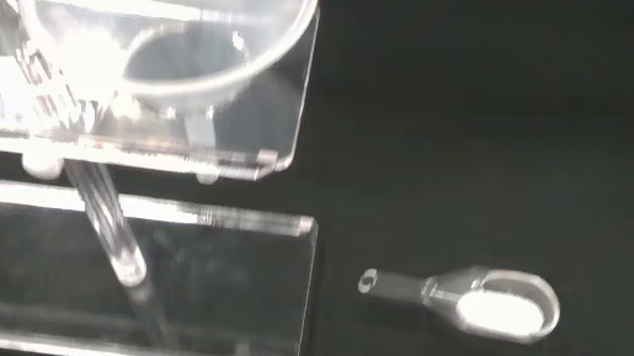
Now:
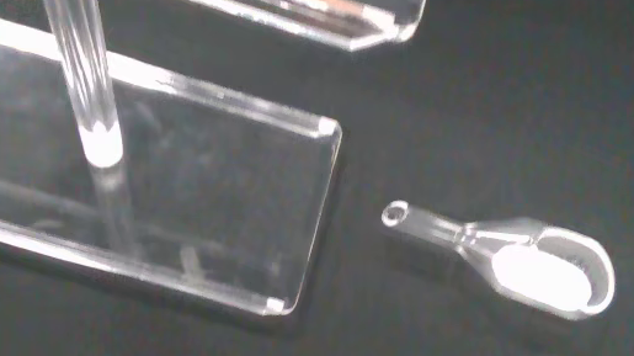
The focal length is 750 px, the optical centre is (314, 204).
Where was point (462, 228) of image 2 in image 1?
[423, 284]
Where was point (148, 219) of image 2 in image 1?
[173, 320]
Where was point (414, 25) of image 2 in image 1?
[290, 156]
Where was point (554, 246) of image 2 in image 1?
[502, 287]
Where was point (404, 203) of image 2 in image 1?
[373, 272]
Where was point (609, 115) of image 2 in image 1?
[538, 171]
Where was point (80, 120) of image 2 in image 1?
[109, 253]
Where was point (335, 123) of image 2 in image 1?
[312, 220]
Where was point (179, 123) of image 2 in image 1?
[188, 240]
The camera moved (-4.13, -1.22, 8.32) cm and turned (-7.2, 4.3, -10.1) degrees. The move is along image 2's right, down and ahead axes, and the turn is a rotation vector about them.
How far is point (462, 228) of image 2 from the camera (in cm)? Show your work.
Match in image 1: (423, 284)
Lens distortion: small
Without the rotation = (423, 284) rotated by (7.2, -4.3, 10.1) degrees = (358, 202)
Shift in x = 358 - 462 = -104 px
Pixels from centre = 358 - 314 = 44 px
Depth = (focal length · move right - pixels from centre · move ahead) / shift = (750 · (-4.13) - 44 · 8.32) / (-104) = (-3097.5 - 366.08) / (-104) = -3463.58 / (-104) = 33.3 cm
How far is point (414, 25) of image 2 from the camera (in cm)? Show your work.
Match in image 1: (290, 156)
Lens distortion: small
Without the rotation = (290, 156) rotated by (7.2, -4.3, 10.1) degrees = (250, 51)
Shift in x = 250 - 414 = -164 px
Pixels from centre = 250 - 314 = -64 px
Depth = (focal length · move right - pixels from centre · move ahead) / shift = (750 · (-4.13) - (-64) · 8.32) / (-164) = (-3097.5 - (-532.48)) / (-164) = -2565.02 / (-164) = 15.6 cm
